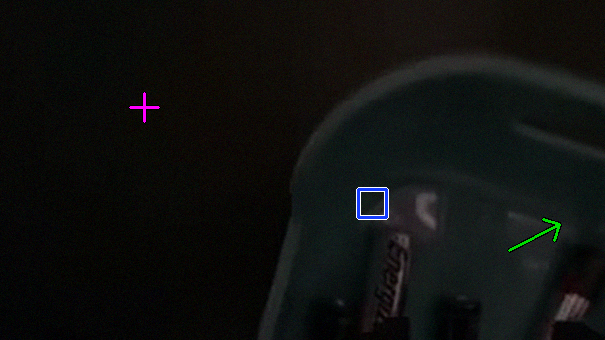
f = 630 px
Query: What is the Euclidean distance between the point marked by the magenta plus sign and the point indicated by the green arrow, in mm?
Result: 103mm
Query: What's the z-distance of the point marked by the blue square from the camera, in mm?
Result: 151mm
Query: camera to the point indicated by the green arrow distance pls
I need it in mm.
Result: 147mm
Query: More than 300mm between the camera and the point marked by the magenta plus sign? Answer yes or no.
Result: No
